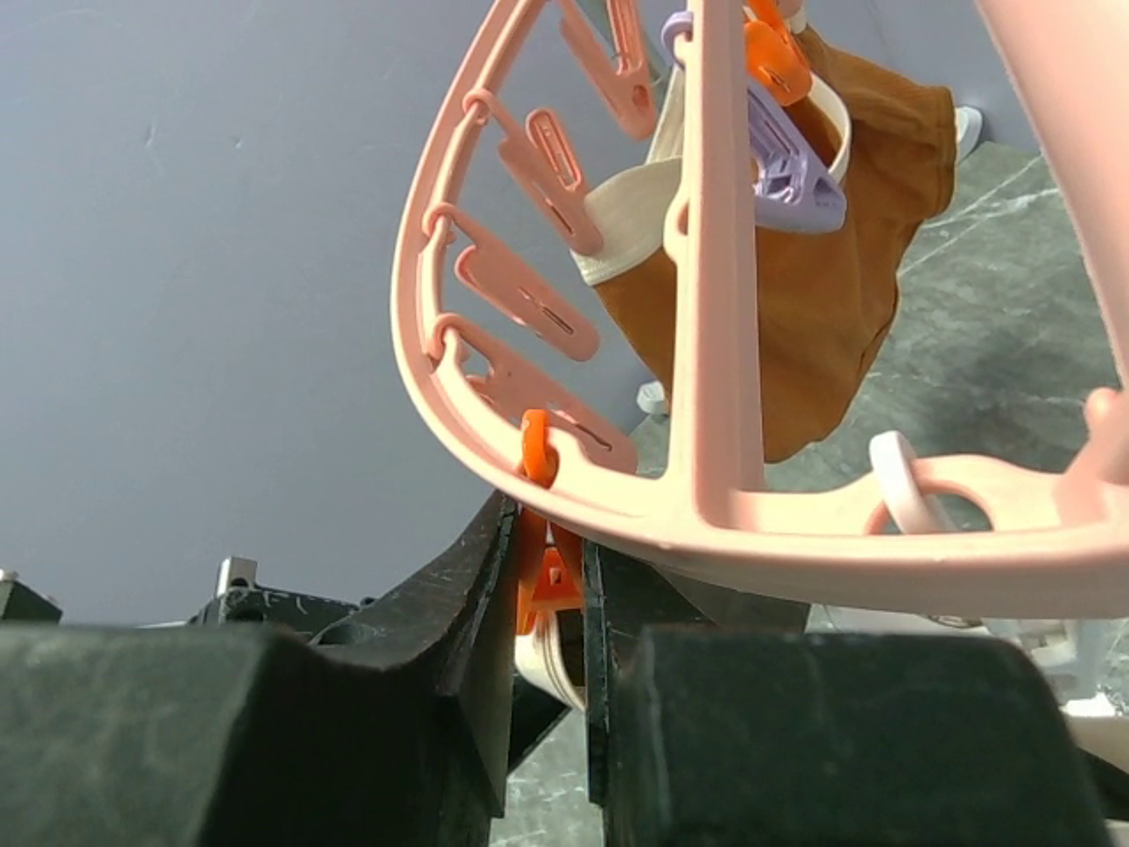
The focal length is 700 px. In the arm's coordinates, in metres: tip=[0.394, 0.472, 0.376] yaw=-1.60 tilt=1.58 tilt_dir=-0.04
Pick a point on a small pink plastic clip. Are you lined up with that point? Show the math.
Small pink plastic clip: at (487, 265)
Spot straight below the gripper: (553, 506)
Offset right in the picture: about -0.024 m
Offset up in the picture: about 0.096 m
Picture right, in the arm's axes = (cos(yaw), sin(yaw)) = (cos(-1.60), sin(-1.60)) = (-0.029, -1.000)
Picture up, in the arm's axes = (-sin(yaw), cos(yaw)) = (1.000, -0.029)
Move = offset right * picture right + offset up * picture up = -0.024 * (-0.029, -1.000) + 0.096 * (1.000, -0.029) = (0.097, 0.021) m
New position = tip + move = (0.394, 0.472) + (0.097, 0.021) = (0.491, 0.493) m
Length of the move = sqrt(0.097^2 + 0.021^2) = 0.099 m
Lined up (within 0.02 m)? 0.099 >= 0.02, so no
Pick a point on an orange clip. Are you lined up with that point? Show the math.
Orange clip: at (778, 66)
Spot straight below the gripper: (553, 506)
Offset right in the picture: about 0.074 m
Offset up in the picture: about 0.148 m
Picture right, in the arm's axes = (cos(yaw), sin(yaw)) = (cos(-1.60), sin(-1.60)) = (-0.029, -1.000)
Picture up, in the arm's axes = (-sin(yaw), cos(yaw)) = (1.000, -0.029)
Move = offset right * picture right + offset up * picture up = 0.074 * (-0.029, -1.000) + 0.148 * (1.000, -0.029) = (0.146, -0.078) m
New position = tip + move = (0.394, 0.472) + (0.146, -0.078) = (0.540, 0.394) m
Length of the move = sqrt(0.146^2 + (-0.078)^2) = 0.166 m
Lined up (within 0.02 m)? 0.166 >= 0.02, so no
